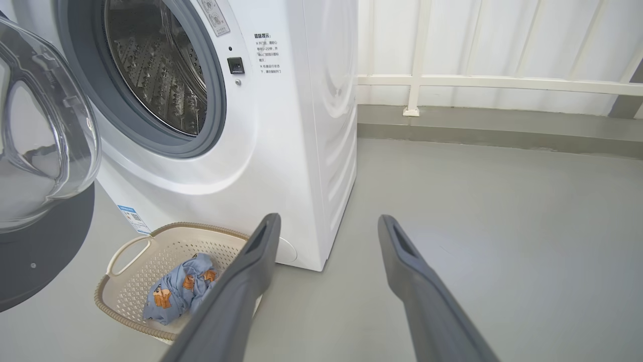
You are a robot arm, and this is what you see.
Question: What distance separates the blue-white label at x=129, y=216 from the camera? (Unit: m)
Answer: about 0.675 meters

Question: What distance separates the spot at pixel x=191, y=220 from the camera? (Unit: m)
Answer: about 0.591 meters

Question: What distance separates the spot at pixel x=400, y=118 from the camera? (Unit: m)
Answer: about 1.101 meters

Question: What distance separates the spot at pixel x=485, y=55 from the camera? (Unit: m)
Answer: about 0.950 meters

